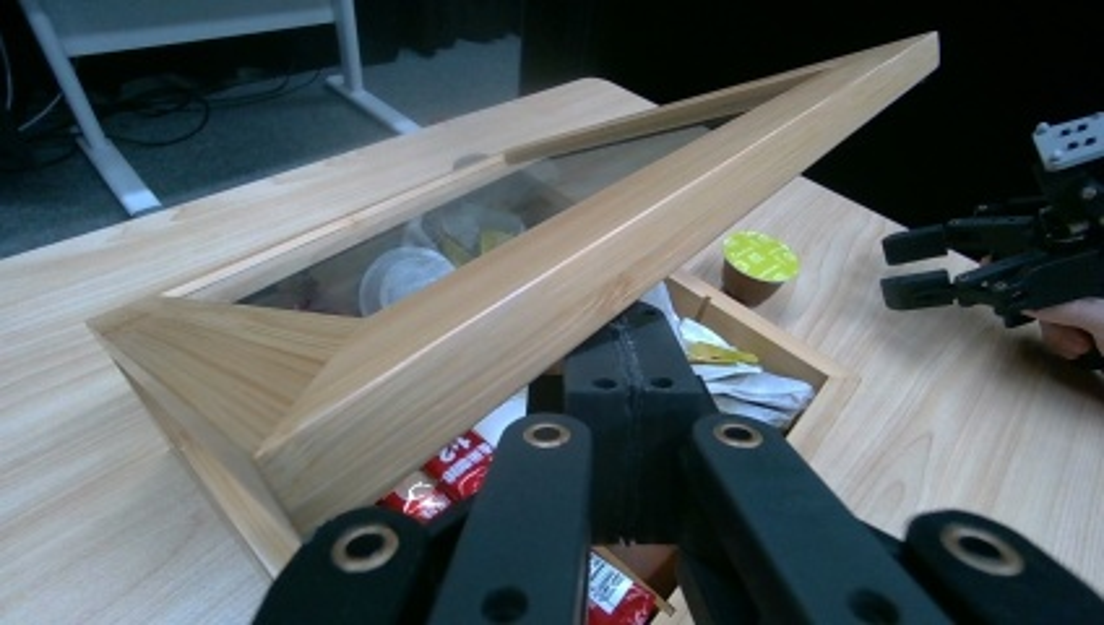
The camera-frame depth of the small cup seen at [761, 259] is 38.4cm.
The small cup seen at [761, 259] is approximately 5.1cm in width.
